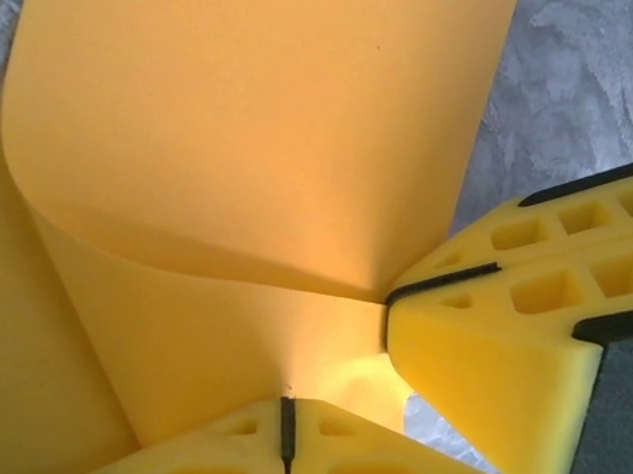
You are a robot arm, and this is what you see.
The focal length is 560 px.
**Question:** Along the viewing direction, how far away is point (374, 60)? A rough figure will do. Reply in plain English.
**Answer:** Estimated at 99 mm.

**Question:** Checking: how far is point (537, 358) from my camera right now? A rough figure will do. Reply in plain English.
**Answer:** It's 85 mm away.

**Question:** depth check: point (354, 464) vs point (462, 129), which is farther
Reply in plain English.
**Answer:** I'd go with point (462, 129).

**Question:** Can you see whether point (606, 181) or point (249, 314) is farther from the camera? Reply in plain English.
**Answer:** Point (606, 181) sits farther back.

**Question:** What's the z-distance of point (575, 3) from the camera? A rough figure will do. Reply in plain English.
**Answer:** Looks like 161 mm.

